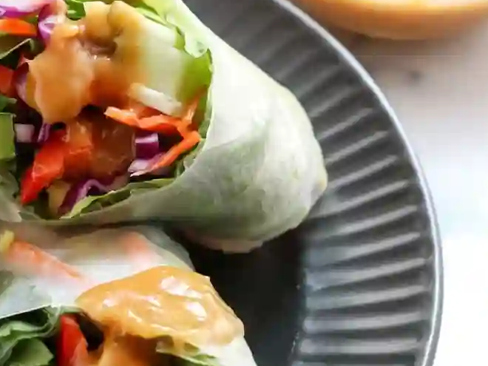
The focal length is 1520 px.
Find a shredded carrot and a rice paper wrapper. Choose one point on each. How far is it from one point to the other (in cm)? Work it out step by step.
Shredded carrot: pixel (39, 260), depth ≈ 28.3 cm
Rice paper wrapper: pixel (228, 160), depth ≈ 28.9 cm
Offset in the image plane ≈ 4.0 cm
Depth offset = 28.9 - 28.3 = 0.6 cm
Straight-line distance = √(offset in the image plane² + depth offset²) = √(4.0² + 0.6²) = 4.0 cm
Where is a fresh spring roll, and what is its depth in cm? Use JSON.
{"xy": [115, 114], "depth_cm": 27.1}
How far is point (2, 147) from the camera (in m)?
0.280
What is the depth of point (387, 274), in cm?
30.5
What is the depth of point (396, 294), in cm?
30.1
